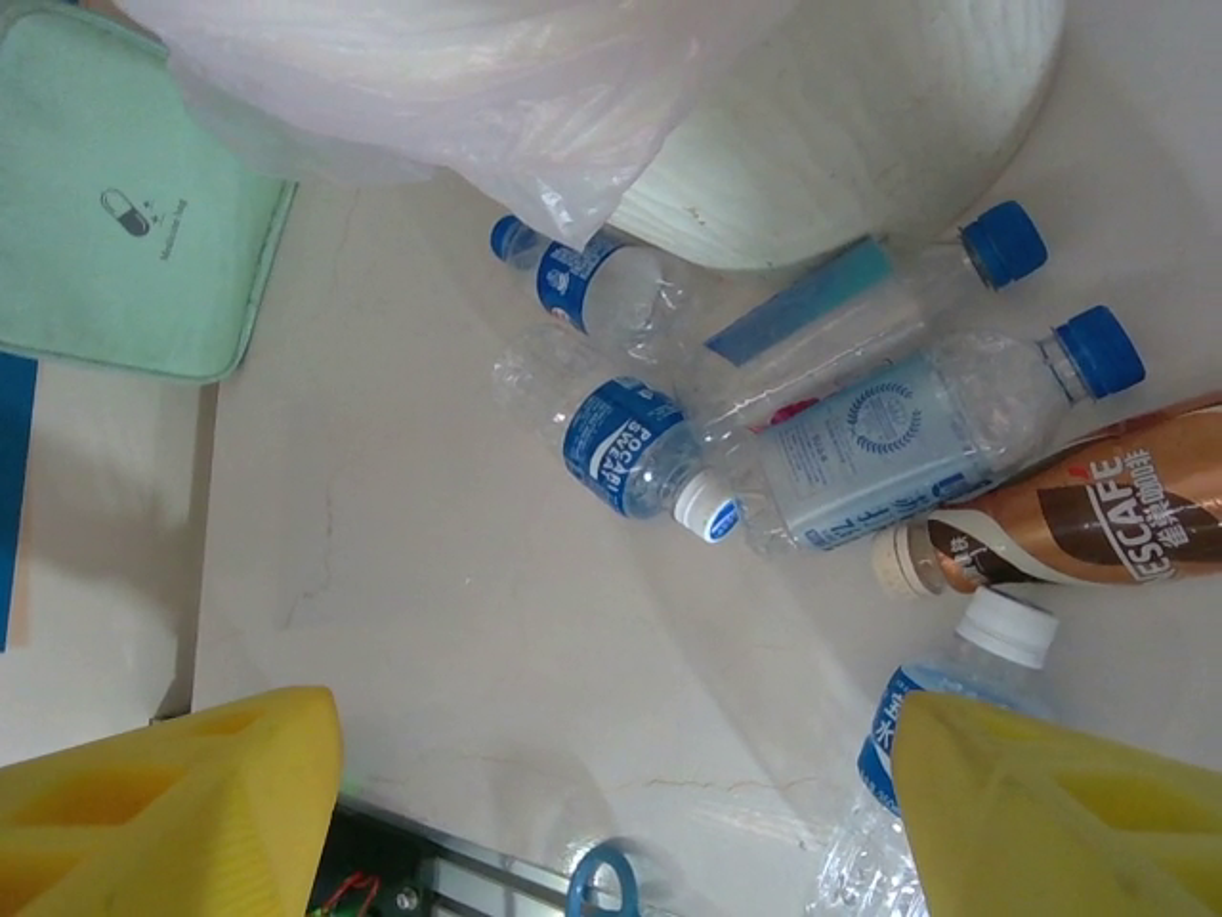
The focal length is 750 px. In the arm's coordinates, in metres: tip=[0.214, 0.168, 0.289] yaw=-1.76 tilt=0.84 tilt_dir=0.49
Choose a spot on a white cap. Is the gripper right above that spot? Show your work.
White cap: pixel (1003, 625)
Spot straight below the gripper: (970, 625)
Offset right in the image ≈ 0.011 m
Offset up in the image ≈ 0.000 m
Image right, in the arm's axes = (cos(yaw), sin(yaw)) = (cos(-1.76), sin(-1.76)) = (-0.188, -0.982)
Image up, in the arm's axes = (-sin(yaw), cos(yaw)) = (0.982, -0.188)
Move = offset right * image right + offset up * image up = 0.011 * (-0.188, -0.982) + 0.000 * (0.982, -0.188) = (-0.002, -0.011) m
New position = tip + move = (0.214, 0.168) + (-0.002, -0.011) = (0.212, 0.157) m
Length of the move = sqrt((-0.002)^2 + (-0.011)^2) = 0.011 m
Lined up (within 0.02 m)? 0.011 < 0.02, so yes
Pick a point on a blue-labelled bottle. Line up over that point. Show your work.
Blue-labelled bottle: pixel (948, 421)
Spot straight below the gripper: (970, 625)
Offset right in the image ≈ 0.000 m
Offset up in the image ≈ 0.076 m
Image right, in the arm's axes = (cos(yaw), sin(yaw)) = (cos(-1.76), sin(-1.76)) = (-0.188, -0.982)
Image up, in the arm's axes = (-sin(yaw), cos(yaw)) = (0.982, -0.188)
Move = offset right * image right + offset up * image up = 0.000 * (-0.188, -0.982) + 0.076 * (0.982, -0.188) = (0.075, -0.014) m
New position = tip + move = (0.214, 0.168) + (0.075, -0.014) = (0.289, 0.154) m
Length of the move = sqrt(0.075^2 + (-0.014)^2) = 0.076 m
Lined up already (within 0.02 m)? 0.076 >= 0.02, so no
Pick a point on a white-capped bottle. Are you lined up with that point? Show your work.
White-capped bottle: pixel (621, 438)
Spot straight below the gripper: (970, 625)
Offset right in the image ≈ -0.146 m
Offset up in the image ≈ 0.083 m
Image right, in the arm's axes = (cos(yaw), sin(yaw)) = (cos(-1.76), sin(-1.76)) = (-0.188, -0.982)
Image up, in the arm's axes = (-sin(yaw), cos(yaw)) = (0.982, -0.188)
Move = offset right * image right + offset up * image up = -0.146 * (-0.188, -0.982) + 0.083 * (0.982, -0.188) = (0.109, 0.128) m
New position = tip + move = (0.214, 0.168) + (0.109, 0.128) = (0.323, 0.296) m
Length of the move = sqrt(0.109^2 + 0.128^2) = 0.168 m
Lined up (within 0.02 m)? 0.168 >= 0.02, so no
